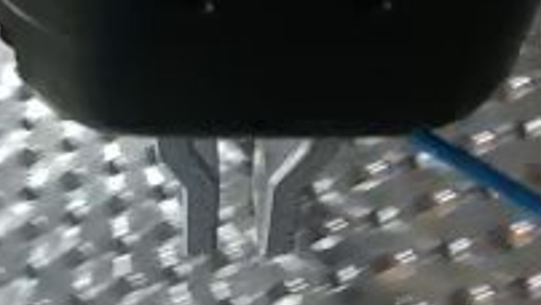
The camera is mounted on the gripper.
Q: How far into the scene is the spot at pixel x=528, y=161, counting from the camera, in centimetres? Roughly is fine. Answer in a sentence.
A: The spot at pixel x=528, y=161 is at a depth of 22 centimetres.
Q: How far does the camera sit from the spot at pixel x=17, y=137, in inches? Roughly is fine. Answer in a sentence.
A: The spot at pixel x=17, y=137 has a depth from the camera of 10 inches.
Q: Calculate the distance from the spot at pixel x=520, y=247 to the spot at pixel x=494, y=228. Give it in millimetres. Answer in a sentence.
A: The distance separating the spot at pixel x=520, y=247 and the spot at pixel x=494, y=228 is roughly 8 millimetres.
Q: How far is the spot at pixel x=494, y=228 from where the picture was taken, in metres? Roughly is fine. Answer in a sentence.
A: Measured from the camera, the spot at pixel x=494, y=228 is 0.21 metres away.
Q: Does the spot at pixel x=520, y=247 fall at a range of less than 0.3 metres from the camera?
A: yes
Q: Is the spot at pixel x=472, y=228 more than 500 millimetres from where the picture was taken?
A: no
